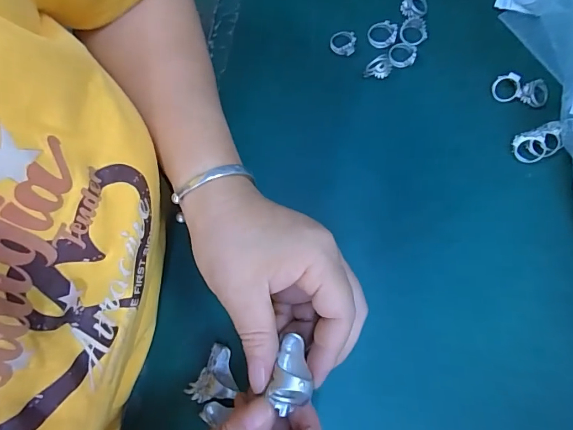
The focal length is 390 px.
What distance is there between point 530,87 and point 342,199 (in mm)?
174

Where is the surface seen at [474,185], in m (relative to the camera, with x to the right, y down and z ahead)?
(0.146, -0.023, 0.306)

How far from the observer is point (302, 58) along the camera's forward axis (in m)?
0.334

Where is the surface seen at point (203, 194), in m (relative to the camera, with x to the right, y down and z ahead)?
(-0.045, -0.011, 0.211)

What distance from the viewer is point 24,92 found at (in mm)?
147

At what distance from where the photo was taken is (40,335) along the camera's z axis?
0.177 m

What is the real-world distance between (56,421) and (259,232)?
0.429 ft

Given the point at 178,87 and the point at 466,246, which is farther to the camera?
the point at 466,246

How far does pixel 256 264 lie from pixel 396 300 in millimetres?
140

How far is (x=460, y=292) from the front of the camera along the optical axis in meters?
0.293

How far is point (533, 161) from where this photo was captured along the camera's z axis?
305 millimetres

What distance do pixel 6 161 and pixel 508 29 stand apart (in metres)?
0.366

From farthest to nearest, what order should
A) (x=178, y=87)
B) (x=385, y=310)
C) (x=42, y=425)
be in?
(x=385, y=310) > (x=178, y=87) > (x=42, y=425)

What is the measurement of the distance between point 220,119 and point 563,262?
0.894 ft

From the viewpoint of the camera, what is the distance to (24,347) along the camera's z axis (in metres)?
0.168

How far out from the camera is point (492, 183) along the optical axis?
306mm

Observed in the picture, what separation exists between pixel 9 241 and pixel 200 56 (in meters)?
0.153

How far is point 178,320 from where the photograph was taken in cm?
29.2

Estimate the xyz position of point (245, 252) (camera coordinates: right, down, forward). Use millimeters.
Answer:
(-21, 19, 198)

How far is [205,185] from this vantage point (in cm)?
21.2

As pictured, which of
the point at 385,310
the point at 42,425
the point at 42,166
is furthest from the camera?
the point at 385,310

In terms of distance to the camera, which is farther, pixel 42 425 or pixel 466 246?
pixel 466 246

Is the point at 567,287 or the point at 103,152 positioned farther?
the point at 567,287
